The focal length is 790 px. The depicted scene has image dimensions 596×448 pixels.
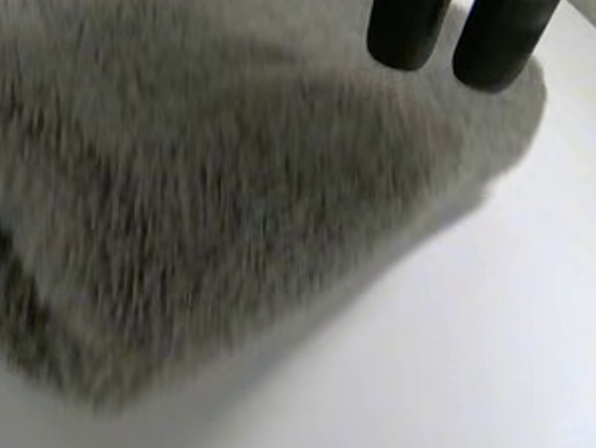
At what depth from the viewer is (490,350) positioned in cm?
30.6

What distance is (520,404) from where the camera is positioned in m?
0.299

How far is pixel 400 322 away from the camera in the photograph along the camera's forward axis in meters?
0.286

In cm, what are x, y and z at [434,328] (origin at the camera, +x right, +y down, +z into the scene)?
(4.8, 3.8, 29.6)

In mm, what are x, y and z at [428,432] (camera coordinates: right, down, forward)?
(42, 69, 267)

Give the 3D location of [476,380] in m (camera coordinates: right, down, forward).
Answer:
(0.063, 0.056, 0.293)

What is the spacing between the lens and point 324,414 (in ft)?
0.806

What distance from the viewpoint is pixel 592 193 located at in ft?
1.433

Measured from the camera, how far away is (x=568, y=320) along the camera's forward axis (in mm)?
348

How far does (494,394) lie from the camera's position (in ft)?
0.964

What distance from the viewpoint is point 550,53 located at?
52.3 centimetres

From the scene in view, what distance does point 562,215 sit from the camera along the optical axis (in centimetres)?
40.4
